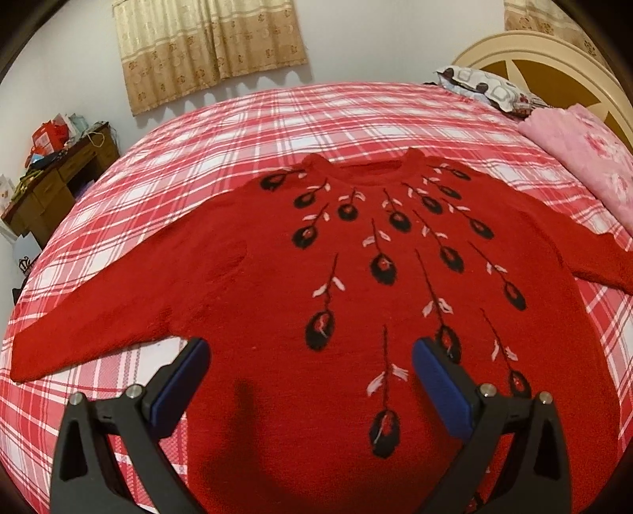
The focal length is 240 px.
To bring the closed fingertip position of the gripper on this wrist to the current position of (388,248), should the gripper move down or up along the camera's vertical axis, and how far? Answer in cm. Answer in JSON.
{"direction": "up", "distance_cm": 5.2}

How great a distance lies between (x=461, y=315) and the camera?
5.60 inches

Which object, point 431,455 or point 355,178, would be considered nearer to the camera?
point 431,455

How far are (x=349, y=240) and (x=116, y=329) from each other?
226 millimetres

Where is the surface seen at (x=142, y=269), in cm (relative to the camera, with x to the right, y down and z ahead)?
(-17.4, 0.0, 21.0)

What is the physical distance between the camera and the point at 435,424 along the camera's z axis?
10.1 centimetres

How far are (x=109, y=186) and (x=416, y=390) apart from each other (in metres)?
0.697

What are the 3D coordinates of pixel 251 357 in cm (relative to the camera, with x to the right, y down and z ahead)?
(-3.6, 5.5, 14.3)

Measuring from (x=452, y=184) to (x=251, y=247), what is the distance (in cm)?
23.9

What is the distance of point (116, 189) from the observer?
39.5cm

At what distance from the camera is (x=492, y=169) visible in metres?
0.284

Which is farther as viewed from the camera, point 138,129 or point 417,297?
point 138,129

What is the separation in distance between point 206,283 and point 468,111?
2.779 feet

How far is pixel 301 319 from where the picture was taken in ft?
0.516

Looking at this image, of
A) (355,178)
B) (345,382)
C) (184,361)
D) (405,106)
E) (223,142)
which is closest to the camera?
(184,361)

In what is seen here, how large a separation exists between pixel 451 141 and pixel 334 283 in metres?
0.392

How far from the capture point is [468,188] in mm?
232

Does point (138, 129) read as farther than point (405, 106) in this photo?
Yes

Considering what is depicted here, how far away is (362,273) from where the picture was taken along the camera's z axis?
17.7cm

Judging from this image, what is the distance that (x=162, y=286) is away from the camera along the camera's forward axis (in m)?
0.190

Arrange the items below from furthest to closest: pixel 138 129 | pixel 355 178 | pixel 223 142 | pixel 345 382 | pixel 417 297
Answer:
pixel 138 129 → pixel 223 142 → pixel 355 178 → pixel 417 297 → pixel 345 382

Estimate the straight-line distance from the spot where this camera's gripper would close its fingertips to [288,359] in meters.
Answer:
0.026

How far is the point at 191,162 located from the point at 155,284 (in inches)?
12.02

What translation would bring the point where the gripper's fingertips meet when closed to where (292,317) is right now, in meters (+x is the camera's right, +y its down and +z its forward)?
(-0.010, -0.003, 0.028)

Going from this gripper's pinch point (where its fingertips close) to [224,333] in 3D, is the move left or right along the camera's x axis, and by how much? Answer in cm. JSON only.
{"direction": "left", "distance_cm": 5.7}

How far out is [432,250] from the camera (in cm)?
18.3

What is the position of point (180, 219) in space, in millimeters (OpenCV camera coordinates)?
(-152, -59, 256)
